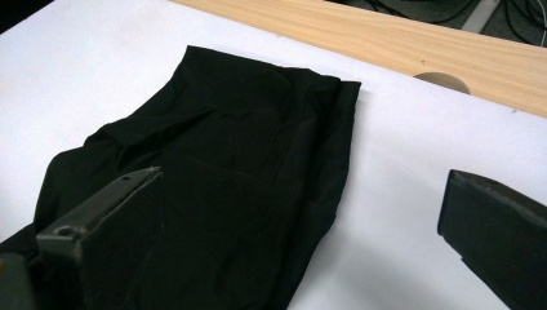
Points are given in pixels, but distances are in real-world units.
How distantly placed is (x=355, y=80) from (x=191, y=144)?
0.137m

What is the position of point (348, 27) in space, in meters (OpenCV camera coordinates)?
(0.080, -0.134, 0.292)

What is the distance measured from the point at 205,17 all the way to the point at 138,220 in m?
0.310

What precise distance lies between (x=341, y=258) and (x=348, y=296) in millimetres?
19

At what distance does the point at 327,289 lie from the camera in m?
0.147

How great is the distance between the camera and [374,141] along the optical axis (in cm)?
18.9

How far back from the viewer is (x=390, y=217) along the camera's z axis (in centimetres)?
16.0

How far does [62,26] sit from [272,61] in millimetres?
336

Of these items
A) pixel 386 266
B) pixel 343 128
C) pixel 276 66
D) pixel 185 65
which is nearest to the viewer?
pixel 386 266

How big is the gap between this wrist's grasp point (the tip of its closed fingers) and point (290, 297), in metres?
0.073

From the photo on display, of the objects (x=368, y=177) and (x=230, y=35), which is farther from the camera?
(x=230, y=35)

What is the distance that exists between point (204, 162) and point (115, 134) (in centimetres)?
7.0

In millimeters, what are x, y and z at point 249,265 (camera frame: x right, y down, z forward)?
(-12, 59, 151)

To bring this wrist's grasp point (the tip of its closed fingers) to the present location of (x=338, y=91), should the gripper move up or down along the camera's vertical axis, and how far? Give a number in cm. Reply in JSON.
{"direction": "up", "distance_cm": 5.6}

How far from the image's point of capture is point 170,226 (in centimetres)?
17.3

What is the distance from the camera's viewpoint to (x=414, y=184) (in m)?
0.168

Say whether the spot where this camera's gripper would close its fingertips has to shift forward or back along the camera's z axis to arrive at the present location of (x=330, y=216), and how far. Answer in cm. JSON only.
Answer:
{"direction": "forward", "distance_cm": 4.9}

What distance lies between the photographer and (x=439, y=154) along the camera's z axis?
0.174 m

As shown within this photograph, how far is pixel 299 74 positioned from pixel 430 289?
0.162 m

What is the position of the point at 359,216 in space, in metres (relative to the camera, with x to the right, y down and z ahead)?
(0.051, 0.035, 0.164)

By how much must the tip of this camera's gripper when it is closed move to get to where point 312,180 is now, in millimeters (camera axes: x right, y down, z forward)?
(16, 7, 62)

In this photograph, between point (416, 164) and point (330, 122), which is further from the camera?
point (330, 122)

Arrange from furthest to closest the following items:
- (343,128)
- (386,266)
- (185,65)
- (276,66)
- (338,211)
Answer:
(185,65) → (276,66) → (343,128) → (338,211) → (386,266)

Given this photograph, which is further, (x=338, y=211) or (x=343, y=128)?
(x=343, y=128)

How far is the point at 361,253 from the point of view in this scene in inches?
6.02

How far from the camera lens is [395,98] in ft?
0.672

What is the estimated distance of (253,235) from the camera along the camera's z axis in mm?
158
